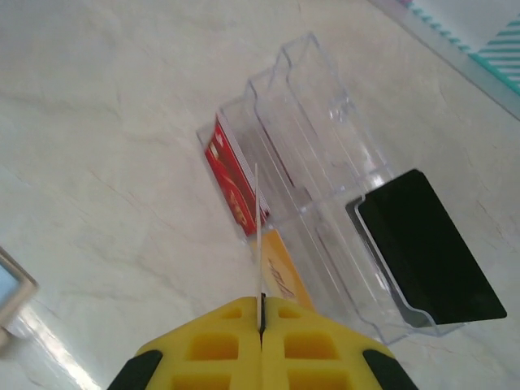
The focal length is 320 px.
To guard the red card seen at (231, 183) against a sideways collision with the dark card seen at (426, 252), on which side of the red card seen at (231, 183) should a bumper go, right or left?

right

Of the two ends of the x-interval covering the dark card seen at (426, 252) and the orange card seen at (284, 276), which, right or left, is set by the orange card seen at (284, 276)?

left

